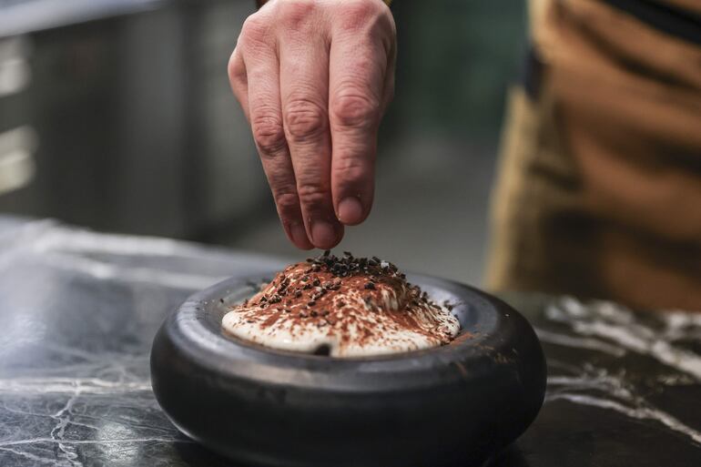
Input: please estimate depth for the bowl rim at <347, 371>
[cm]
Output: 52.3 centimeters
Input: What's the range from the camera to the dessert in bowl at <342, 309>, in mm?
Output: 576 millimeters
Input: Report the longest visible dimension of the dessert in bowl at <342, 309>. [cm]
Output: 10.6 centimeters
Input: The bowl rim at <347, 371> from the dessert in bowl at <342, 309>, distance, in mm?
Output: 58 millimeters
